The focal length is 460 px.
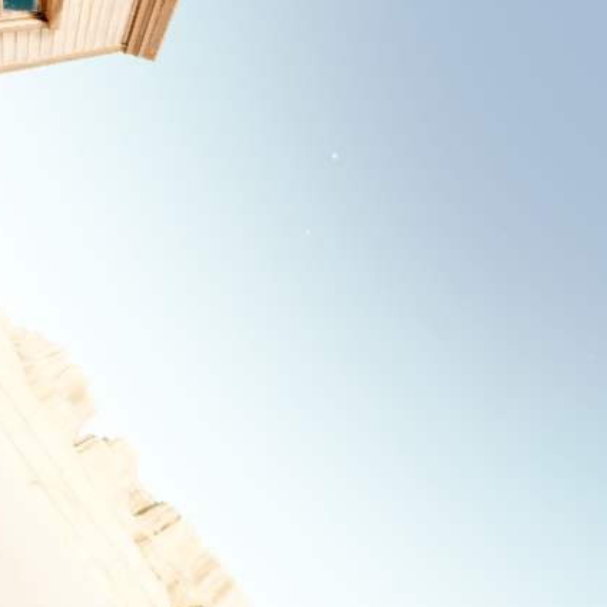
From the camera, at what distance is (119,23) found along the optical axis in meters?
6.88

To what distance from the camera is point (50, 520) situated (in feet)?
266

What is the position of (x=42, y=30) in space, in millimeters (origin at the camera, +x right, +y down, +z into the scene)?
(-3540, -3802, 6231)

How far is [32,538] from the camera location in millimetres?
40314

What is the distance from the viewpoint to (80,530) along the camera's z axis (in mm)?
88480

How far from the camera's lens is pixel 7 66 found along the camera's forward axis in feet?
21.5

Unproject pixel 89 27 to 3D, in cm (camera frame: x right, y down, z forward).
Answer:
(-312, -413, 664)

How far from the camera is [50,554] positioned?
4704 cm

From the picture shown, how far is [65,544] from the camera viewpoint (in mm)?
77615

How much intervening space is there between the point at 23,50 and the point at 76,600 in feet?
149

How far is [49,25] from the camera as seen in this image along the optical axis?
6142mm

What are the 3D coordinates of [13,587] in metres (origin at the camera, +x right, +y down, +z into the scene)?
(-10.78, 10.47, 20.15)

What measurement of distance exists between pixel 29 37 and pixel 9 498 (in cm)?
4860

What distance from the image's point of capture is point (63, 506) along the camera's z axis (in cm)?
8488

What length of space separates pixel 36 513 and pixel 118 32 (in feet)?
254

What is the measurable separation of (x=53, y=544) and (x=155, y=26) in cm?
6742

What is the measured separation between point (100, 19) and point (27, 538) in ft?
132
